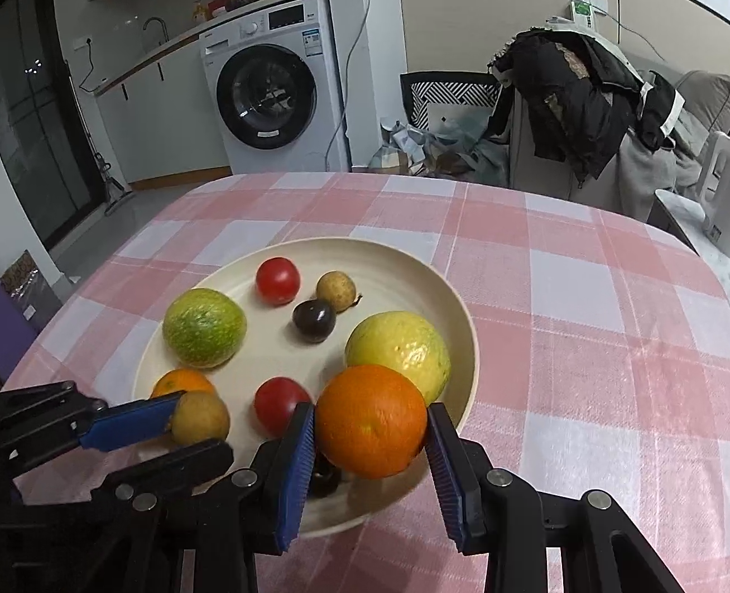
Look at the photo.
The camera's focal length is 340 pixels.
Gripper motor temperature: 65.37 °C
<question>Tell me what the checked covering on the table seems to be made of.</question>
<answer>It seems to be made of fabric.</answer>
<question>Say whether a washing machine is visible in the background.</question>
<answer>Yes, it is.</answer>
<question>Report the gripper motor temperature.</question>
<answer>The gripper motor temperature is 65.37 °C.</answer>
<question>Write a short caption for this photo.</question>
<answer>Robot grippers reach over a plate of mixed fruit on a pink and white checked tablecloth.</answer>
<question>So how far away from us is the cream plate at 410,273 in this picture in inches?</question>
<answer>around 8.5 in</answer>
